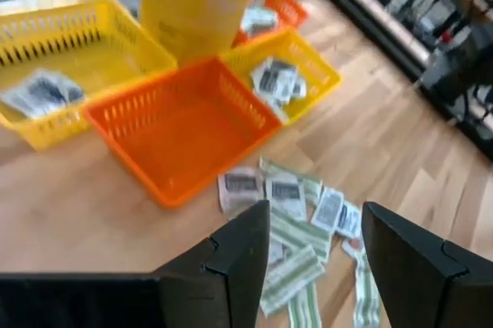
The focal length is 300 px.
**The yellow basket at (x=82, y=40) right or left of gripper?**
left

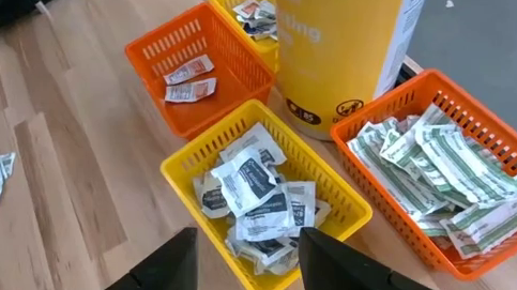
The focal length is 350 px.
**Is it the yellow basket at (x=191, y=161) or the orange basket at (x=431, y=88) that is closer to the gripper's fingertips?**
the yellow basket

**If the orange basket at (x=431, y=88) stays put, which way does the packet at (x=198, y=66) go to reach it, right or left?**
right

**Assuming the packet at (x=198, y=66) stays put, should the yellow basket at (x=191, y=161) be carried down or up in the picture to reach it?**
up

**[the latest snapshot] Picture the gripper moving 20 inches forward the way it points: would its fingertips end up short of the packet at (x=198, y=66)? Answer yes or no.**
no

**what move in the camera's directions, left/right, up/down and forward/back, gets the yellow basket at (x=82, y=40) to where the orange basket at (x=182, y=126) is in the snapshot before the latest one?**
right by 4.0 inches, then down by 3.6 inches, then forward by 0.7 inches

